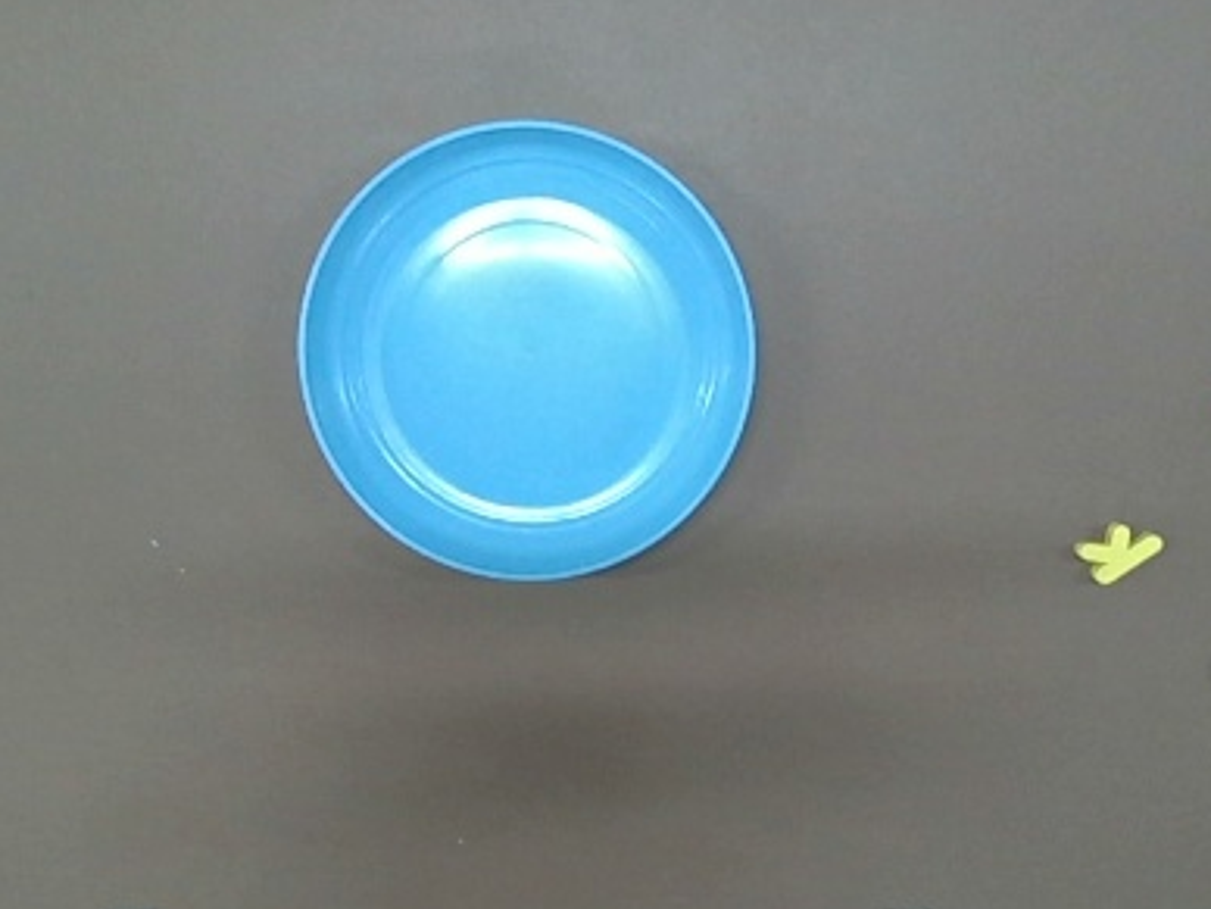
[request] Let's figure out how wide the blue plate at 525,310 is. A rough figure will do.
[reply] 8 in
